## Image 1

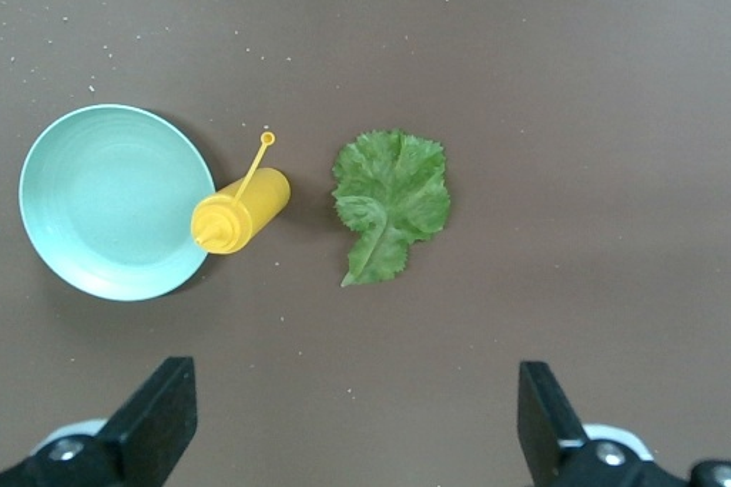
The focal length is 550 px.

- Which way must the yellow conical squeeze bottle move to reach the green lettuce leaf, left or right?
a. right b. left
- a
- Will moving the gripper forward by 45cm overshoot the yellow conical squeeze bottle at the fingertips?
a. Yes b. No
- a
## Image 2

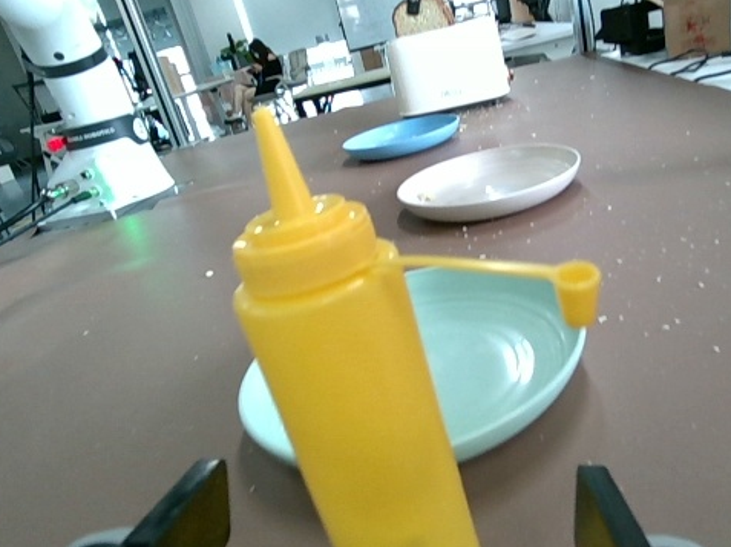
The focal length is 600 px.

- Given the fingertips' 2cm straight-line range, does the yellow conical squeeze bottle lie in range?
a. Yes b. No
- b
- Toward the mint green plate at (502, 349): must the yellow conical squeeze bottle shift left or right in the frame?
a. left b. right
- b
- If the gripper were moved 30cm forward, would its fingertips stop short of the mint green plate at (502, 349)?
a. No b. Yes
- a
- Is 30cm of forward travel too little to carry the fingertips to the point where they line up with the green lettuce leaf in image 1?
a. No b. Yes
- b
